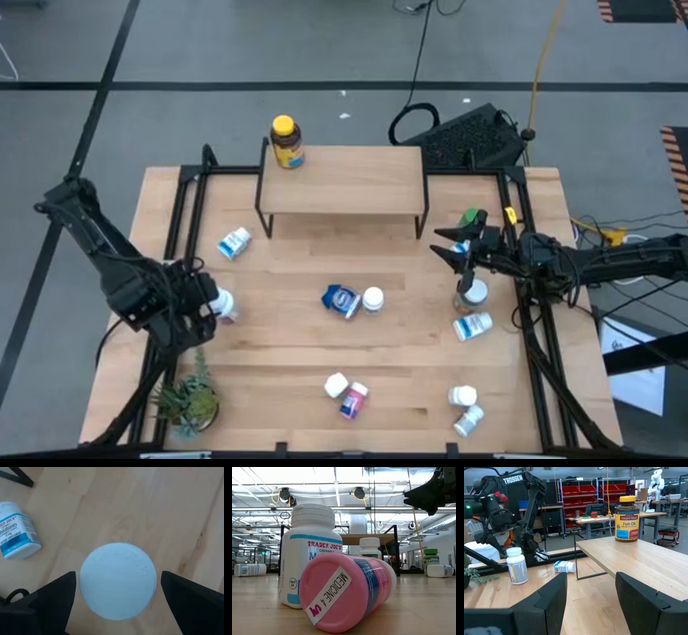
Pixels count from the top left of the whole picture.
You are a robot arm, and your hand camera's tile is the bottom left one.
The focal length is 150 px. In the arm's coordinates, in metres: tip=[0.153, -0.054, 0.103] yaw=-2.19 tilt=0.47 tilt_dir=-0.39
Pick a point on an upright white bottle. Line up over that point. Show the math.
Upright white bottle: pixel (117, 580)
Going straight down, the gripper lands at: (119, 579)
Gap right in the image ≈ -0.001 m
Gap up in the image ≈ -0.001 m
Image right, in the arm's axes = (cos(yaw), sin(yaw)) = (cos(-2.19), sin(-2.19)) = (-0.580, -0.814)
Image up, in the arm's axes = (-sin(yaw), cos(yaw)) = (0.814, -0.580)
Move = gap right · image right + gap up · image up = -0.001 · (-0.580, -0.814) + (-0.001) · (0.814, -0.580) = (0.000, 0.001) m
New position = tip + move = (0.153, -0.054) + (0.000, 0.001) = (0.153, -0.053) m
Distance to move = √(0.000² + 0.001²) = 0.001 m
Lined up already (within 0.02 m)? 0.001 < 0.02, so yes
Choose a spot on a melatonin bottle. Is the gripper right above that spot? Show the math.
Melatonin bottle: pixel (14, 537)
Going straight down, the gripper lands at: (119, 579)
Gap right in the image ≈ -0.155 m
Gap up in the image ≈ 0.053 m
Image right, in the arm's axes = (cos(yaw), sin(yaw)) = (cos(-2.19), sin(-2.19)) = (-0.580, -0.814)
Image up, in the arm's axes = (-sin(yaw), cos(yaw)) = (0.814, -0.580)
Move = gap right · image right + gap up · image up = -0.155 · (-0.580, -0.814) + 0.053 · (0.814, -0.580) = (0.133, 0.095) m
New position = tip + move = (0.153, -0.054) + (0.133, 0.095) = (0.286, 0.041) m
Distance to move = √(0.133² + 0.095²) = 0.163 m
Lined up (within 0.02 m)? 0.163 ≥ 0.02, so no
